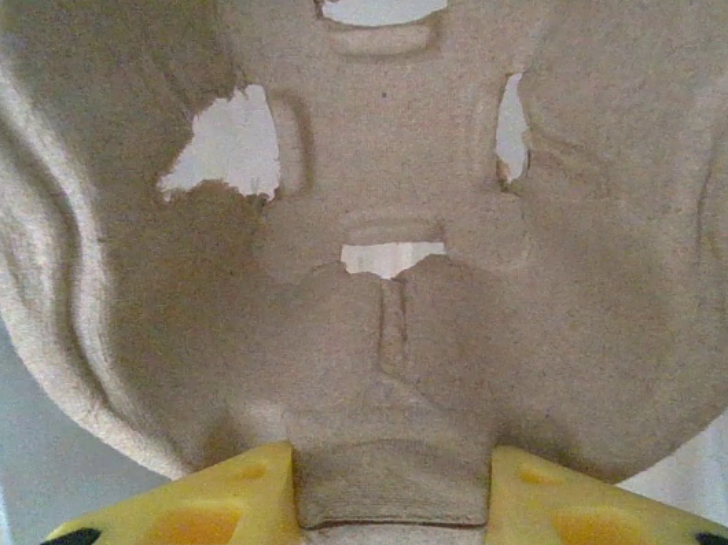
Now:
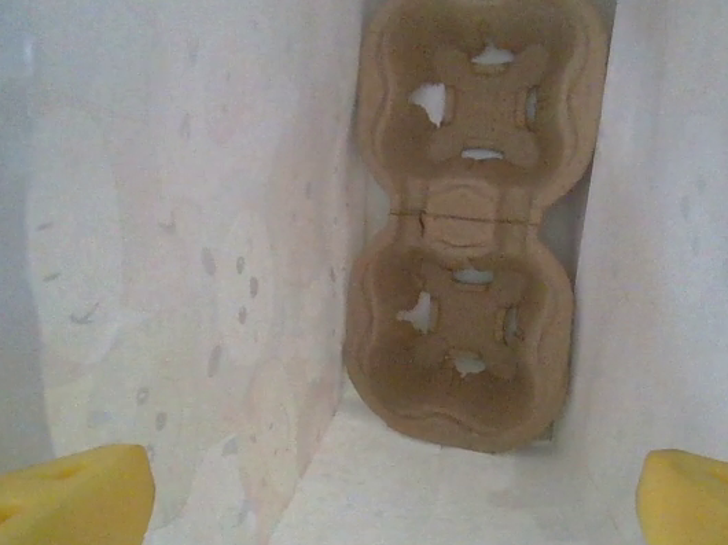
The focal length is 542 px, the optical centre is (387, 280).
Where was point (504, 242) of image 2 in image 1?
hidden
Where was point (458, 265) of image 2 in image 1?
hidden
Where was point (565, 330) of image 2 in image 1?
hidden
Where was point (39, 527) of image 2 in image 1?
on the gripper
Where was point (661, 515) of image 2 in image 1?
on the gripper
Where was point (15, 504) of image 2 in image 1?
on the gripper
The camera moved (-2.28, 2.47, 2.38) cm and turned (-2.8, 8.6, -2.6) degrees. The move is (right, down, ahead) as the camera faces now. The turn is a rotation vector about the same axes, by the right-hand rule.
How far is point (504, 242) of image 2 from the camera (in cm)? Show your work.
Same point in image 1: hidden, so can't triangulate
Depth ≈ 24.8 cm
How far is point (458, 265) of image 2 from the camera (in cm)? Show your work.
Same point in image 1: hidden, so can't triangulate
Depth ≈ 26.9 cm
